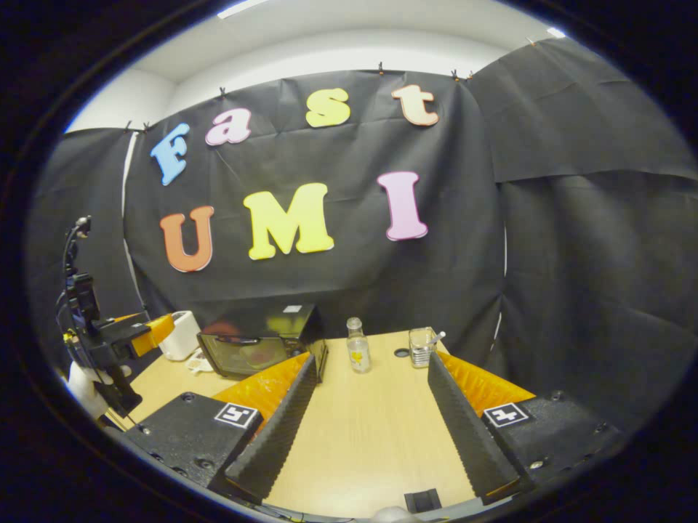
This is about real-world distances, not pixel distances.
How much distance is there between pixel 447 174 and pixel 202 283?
1.182 meters

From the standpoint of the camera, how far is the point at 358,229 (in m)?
0.873

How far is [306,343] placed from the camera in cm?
54.2

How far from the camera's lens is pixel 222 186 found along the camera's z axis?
84.3 centimetres

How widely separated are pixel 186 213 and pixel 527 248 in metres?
1.404

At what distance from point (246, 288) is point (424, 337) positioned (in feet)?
2.372

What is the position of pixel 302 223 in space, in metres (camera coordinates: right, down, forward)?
(-0.180, -0.168, 0.881)

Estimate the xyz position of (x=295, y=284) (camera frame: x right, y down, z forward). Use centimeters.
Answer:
(-21.5, 10.3, 91.1)

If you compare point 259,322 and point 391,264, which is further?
point 391,264

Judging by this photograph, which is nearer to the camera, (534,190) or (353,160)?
(534,190)

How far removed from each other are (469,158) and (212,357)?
1267mm

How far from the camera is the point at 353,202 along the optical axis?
33.97 inches

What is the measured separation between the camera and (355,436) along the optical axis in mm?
357

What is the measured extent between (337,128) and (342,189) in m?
0.324

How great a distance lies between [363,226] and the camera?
0.871 m

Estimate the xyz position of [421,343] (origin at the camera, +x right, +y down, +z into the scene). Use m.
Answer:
(0.201, 0.262, 0.595)

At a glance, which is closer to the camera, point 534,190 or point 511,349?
point 534,190

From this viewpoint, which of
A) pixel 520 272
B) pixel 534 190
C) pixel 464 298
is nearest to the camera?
pixel 534 190

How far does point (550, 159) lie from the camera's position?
1.507 feet

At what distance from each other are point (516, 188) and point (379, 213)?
1.861ft

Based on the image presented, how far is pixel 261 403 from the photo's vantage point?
0.266ft

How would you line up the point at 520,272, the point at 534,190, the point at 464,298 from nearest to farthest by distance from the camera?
the point at 534,190, the point at 520,272, the point at 464,298

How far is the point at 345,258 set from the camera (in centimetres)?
88.9
